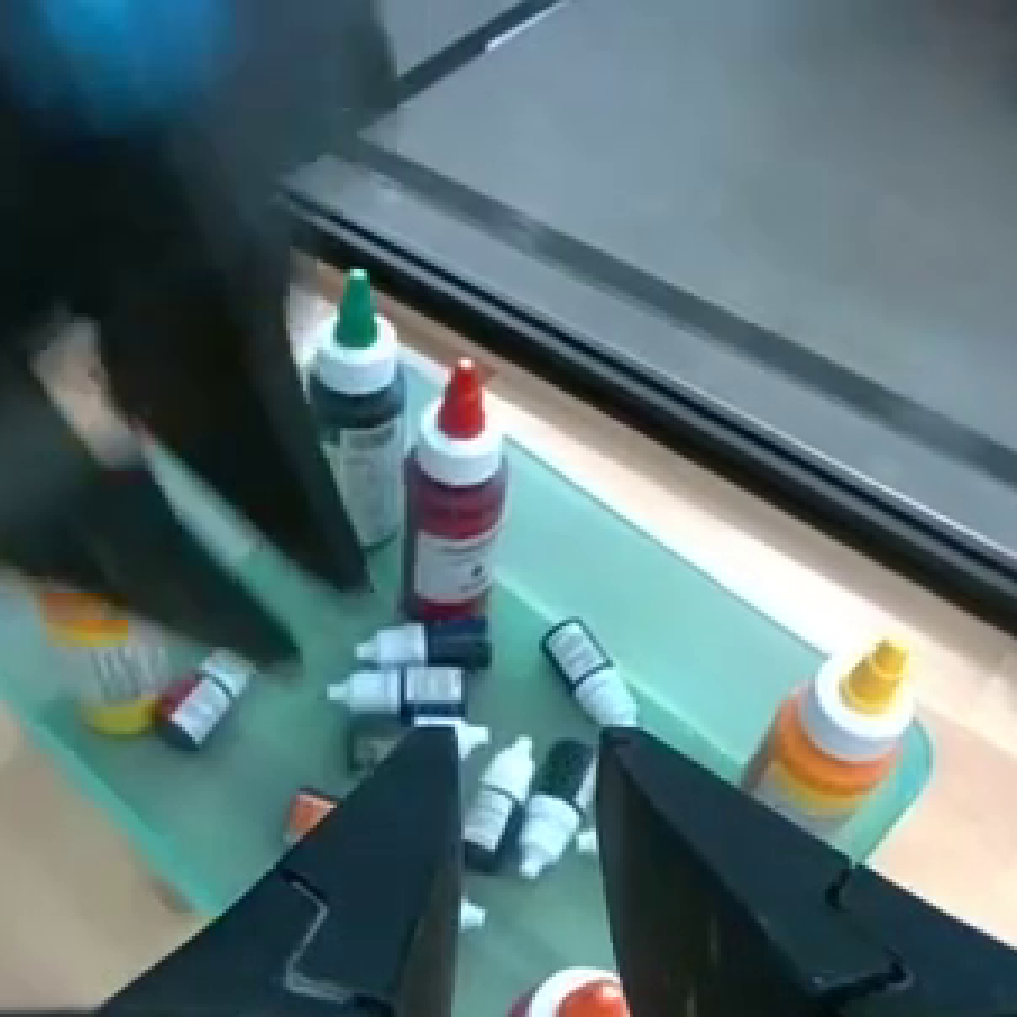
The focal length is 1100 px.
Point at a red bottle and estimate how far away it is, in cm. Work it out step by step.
Pixel: (456, 466)
Edges: (408, 488), (506, 492)
Size in pixels = sqrt((506 - 408)**2 + (492 - 488)**2) = 98 px
True size ~ 3.3 cm
Depth = focal length * true size / size in pixels = 1100 * 3.3 / 98 = 37.0 cm
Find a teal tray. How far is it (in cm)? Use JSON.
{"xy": [708, 658], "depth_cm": 42.2}
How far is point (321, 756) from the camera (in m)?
0.39
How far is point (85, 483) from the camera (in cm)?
18.4
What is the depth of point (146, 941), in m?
0.34
